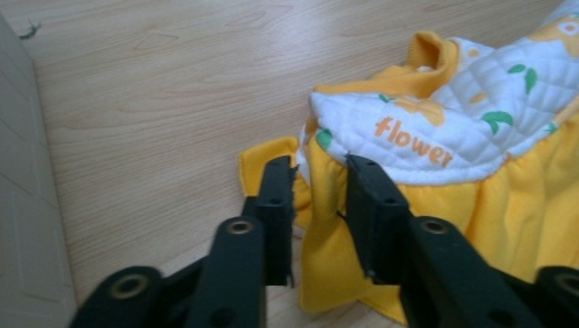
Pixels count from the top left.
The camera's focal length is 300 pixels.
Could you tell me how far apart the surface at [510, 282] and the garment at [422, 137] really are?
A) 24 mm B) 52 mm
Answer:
B
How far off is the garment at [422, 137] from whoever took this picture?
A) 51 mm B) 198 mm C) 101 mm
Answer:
C
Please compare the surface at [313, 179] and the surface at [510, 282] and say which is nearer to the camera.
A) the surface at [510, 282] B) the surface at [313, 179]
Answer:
A
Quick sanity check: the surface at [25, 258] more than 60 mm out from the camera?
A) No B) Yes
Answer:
B
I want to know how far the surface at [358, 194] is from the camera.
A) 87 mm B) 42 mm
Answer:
A
